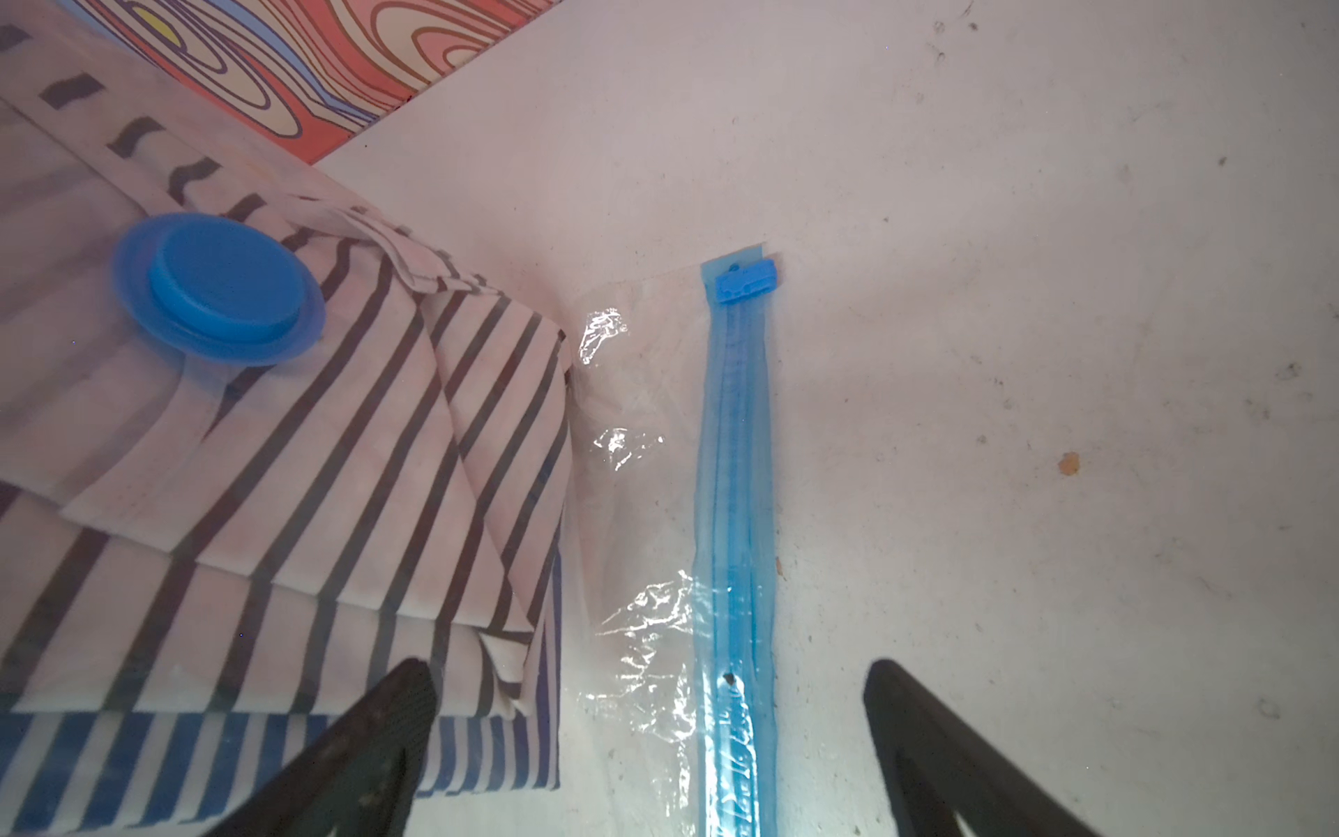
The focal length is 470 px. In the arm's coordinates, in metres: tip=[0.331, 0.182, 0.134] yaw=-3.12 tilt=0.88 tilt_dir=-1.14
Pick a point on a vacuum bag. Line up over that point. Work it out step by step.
Vacuum bag: at (623, 450)
Where the gripper would land: (775, 634)
Offset right in the image ~ -0.075 m
Offset up in the image ~ 0.082 m
Image right, in the arm's axes = (cos(yaw), sin(yaw)) = (cos(-3.12), sin(-3.12)) = (-1.000, -0.022)
Image up, in the arm's axes = (-sin(yaw), cos(yaw)) = (0.022, -1.000)
Move = offset right * image right + offset up * image up = -0.075 * (-1.000, -0.022) + 0.082 * (0.022, -1.000) = (0.077, -0.080) m
New position = tip + move = (0.331, 0.182) + (0.077, -0.080) = (0.408, 0.102) m
Length of the move = sqrt(0.077**2 + (-0.080)**2) = 0.111 m
Lined up before moving (within 0.02 m)? 0.111 >= 0.02, so no
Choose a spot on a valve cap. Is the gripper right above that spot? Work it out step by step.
Valve cap: at (221, 286)
Where the gripper would land: (775, 634)
Offset right in the image ~ -0.131 m
Offset up in the image ~ 0.100 m
Image right, in the arm's axes = (cos(yaw), sin(yaw)) = (cos(-3.12), sin(-3.12)) = (-1.000, -0.022)
Image up, in the arm's axes = (-sin(yaw), cos(yaw)) = (0.022, -1.000)
Move = offset right * image right + offset up * image up = -0.131 * (-1.000, -0.022) + 0.100 * (0.022, -1.000) = (0.133, -0.097) m
New position = tip + move = (0.331, 0.182) + (0.133, -0.097) = (0.464, 0.085) m
Length of the move = sqrt(0.133**2 + (-0.097)**2) = 0.165 m
Lined up (within 0.02 m)? 0.165 >= 0.02, so no
